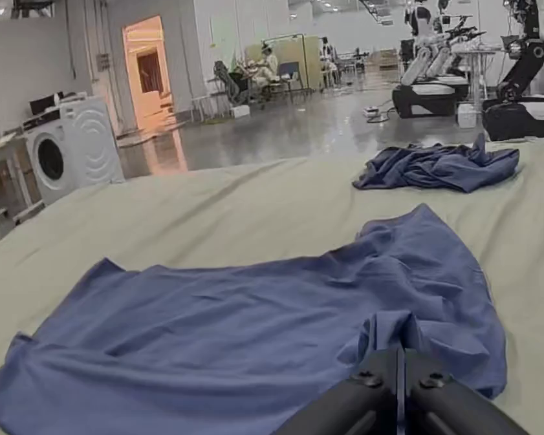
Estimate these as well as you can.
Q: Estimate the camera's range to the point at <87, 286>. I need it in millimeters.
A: Around 592 mm
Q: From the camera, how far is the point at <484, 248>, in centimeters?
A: Around 43.2 cm
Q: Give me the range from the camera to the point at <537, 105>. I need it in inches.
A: Around 77.0 in
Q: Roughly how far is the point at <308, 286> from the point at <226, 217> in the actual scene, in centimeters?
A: Around 33.5 cm
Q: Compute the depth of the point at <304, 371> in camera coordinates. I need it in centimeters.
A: Around 32.7 cm
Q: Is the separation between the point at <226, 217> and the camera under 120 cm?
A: Yes
